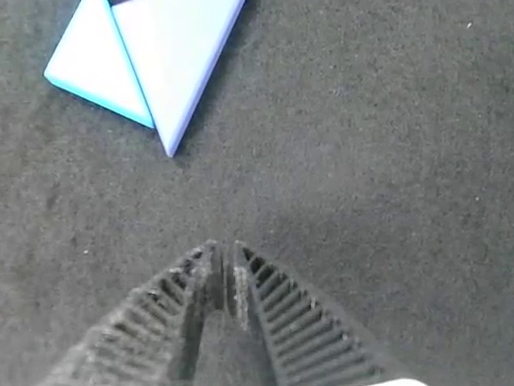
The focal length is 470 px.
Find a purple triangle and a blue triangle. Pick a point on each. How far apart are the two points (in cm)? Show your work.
Purple triangle: pixel (183, 39), depth ≈ 14.5 cm
Blue triangle: pixel (96, 55), depth ≈ 14.2 cm
Gap across the image ≈ 2.6 cm
Depth gap = 14.5 − 14.2 = 0.3 cm
Straight-line distance = √(gap across the image² + depth gap²) = √(2.6² + 0.3²) = 2.6 cm
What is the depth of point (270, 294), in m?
0.111
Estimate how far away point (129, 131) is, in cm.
15.0
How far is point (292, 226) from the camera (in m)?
0.152
